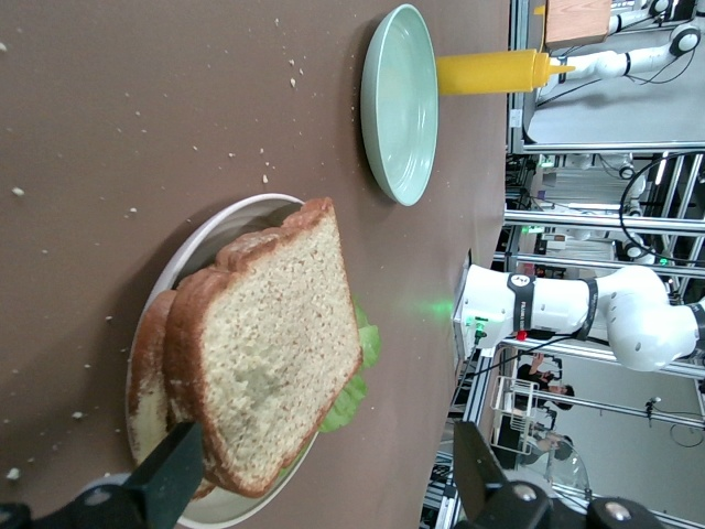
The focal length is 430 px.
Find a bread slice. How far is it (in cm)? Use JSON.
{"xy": [262, 349], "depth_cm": 19.5}
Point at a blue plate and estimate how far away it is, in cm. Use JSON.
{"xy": [400, 85], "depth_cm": 47.2}
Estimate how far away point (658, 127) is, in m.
2.150
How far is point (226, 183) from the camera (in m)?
0.254
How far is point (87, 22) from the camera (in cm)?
17.4
